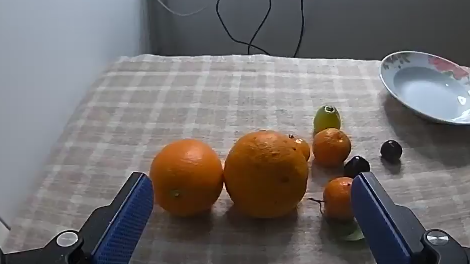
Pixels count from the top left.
How much is the width of the big orange at <264, 164>? (in mm) Tell me briefly.

68 mm or so.

Tell me which of the green fruit at <326, 117> and the big orange at <264, 164> sits nearer to the lens. Tell me briefly.

Should be the big orange.

Need depth of the dark fruit at <356, 164> from the camera. (in mm) Tell me briefly.

Approximately 283 mm.

